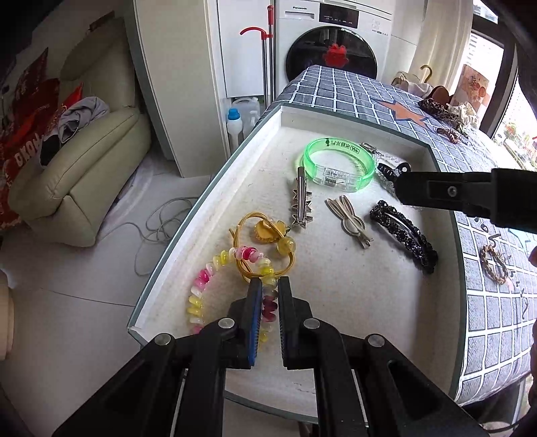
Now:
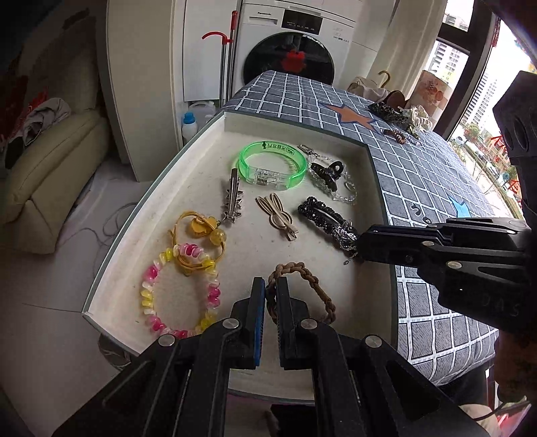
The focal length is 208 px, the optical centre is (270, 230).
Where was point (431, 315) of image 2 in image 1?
[485, 329]
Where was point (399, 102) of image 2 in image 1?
[445, 98]
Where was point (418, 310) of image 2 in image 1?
[475, 324]
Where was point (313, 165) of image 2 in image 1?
[380, 165]
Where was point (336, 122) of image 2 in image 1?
[392, 119]
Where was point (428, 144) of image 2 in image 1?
[477, 144]
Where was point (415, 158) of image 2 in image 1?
[469, 160]
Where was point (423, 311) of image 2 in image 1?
[479, 325]
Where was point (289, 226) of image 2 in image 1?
[363, 232]
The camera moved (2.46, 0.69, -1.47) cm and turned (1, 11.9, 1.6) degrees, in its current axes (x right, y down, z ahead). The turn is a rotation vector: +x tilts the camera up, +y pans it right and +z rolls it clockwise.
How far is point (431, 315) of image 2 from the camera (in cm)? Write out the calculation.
In image 1: (485, 329)
Lens distortion: too large to triangulate
Estimated depth ~ 15.7 cm
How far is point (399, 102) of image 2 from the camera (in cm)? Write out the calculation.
In image 1: (445, 98)
Lens distortion: too large to triangulate
Estimated depth ~ 72.0 cm
